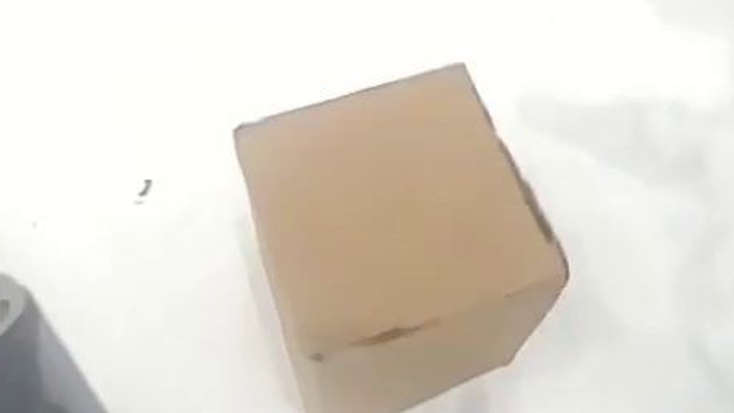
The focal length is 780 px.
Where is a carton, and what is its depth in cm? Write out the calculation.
Position in the image: (393, 234)
Edge pixels: (269, 287), (539, 209)
Apparent span = √((539 − 269)² + (287 − 209)²) = 281 px
Physical span ≈ 8.3 cm
Depth = focal length × physical span ÷ apparent span = 780 × 8.3 ÷ 281 = 23.0 cm
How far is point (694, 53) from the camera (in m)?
0.389
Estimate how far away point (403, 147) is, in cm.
24.5
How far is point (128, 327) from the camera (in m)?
0.289
